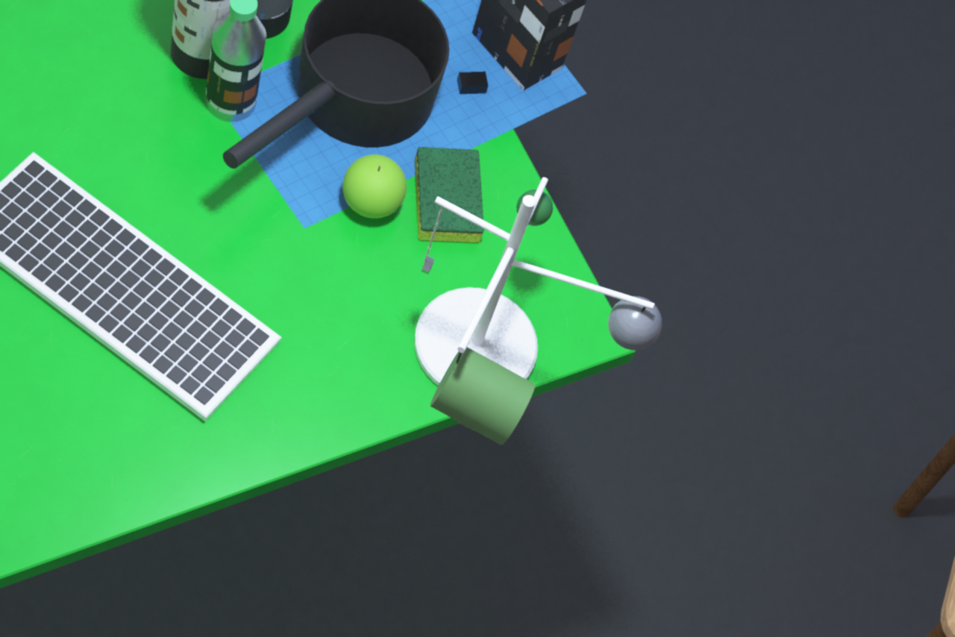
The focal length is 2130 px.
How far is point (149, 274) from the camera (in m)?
2.346
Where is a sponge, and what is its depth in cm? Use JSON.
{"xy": [451, 185], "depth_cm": 245.9}
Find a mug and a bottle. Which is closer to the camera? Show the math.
Mug: at (483, 395), depth ≈ 211.5 cm
Bottle: at (236, 62), depth ≈ 237.7 cm
Depths: 211.5 < 237.7
Answer: mug
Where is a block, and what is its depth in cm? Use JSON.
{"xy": [472, 83], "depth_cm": 254.7}
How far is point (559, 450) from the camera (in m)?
3.199
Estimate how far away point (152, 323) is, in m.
2.317
